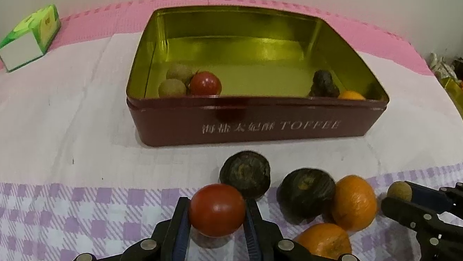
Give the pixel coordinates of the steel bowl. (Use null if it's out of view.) null
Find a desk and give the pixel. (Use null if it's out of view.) (40, 128)
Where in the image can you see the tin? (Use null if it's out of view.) (260, 124)
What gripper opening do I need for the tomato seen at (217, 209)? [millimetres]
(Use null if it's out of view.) 29 millimeters
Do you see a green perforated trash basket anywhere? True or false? false
